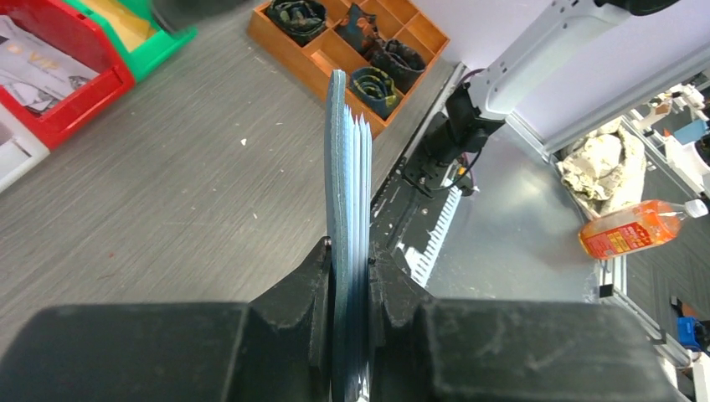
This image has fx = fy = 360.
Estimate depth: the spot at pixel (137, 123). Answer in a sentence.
Along the camera's viewing axis, the spot at pixel (137, 123) is 424 mm out.
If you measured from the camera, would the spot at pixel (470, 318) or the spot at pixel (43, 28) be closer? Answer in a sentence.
Checking the spot at pixel (470, 318) against the spot at pixel (43, 28), the one with less depth is the spot at pixel (470, 318).
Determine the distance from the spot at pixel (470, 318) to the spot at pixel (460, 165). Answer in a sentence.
Between the spot at pixel (470, 318) and the spot at pixel (460, 165), the distance is 681 mm.
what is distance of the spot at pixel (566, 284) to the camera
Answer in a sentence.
From the viewpoint of this photo, the spot at pixel (566, 284) is 695 mm away.
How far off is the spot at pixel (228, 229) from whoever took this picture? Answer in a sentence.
From the lens, the spot at pixel (228, 229) is about 428 mm away.
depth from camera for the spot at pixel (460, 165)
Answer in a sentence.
From the lens, the spot at pixel (460, 165) is about 682 mm away.
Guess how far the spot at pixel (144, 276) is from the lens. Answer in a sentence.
The distance between the camera and the spot at pixel (144, 276) comes out to 367 mm.
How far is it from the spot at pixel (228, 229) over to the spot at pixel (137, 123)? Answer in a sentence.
A string stretched from the spot at pixel (228, 229) to the spot at pixel (137, 123) would measure 164 mm.
